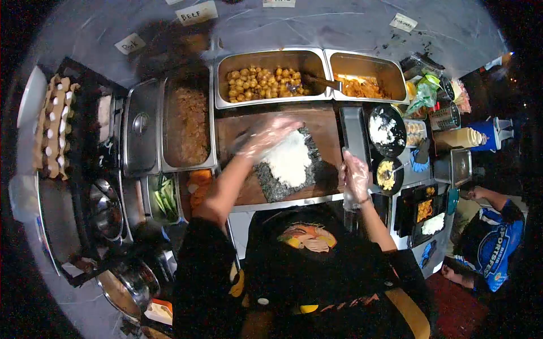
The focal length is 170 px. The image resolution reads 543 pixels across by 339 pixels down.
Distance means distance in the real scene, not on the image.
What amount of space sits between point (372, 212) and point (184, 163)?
1.883ft

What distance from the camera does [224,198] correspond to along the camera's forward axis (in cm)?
35.1

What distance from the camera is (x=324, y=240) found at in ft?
0.973

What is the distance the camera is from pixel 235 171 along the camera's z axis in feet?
1.199

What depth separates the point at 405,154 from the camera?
0.572 m

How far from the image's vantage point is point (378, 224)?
1.131 feet

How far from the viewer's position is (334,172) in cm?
52.7

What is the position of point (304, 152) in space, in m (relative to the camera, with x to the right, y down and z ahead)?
(0.111, -0.030, 0.530)

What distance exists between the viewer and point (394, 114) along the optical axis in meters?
0.527

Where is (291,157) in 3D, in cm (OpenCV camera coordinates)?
(7.0, -1.5, 52.7)

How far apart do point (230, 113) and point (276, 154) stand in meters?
0.199

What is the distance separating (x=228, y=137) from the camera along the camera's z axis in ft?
1.753

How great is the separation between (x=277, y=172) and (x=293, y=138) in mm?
118

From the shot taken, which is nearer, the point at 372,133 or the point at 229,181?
the point at 229,181

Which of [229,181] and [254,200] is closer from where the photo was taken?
[229,181]

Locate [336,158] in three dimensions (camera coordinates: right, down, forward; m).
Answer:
(0.217, -0.012, 0.529)

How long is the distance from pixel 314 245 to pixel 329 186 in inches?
11.04

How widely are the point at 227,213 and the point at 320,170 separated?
31.9 centimetres

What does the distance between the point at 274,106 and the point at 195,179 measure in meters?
0.355

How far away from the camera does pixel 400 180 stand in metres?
0.545
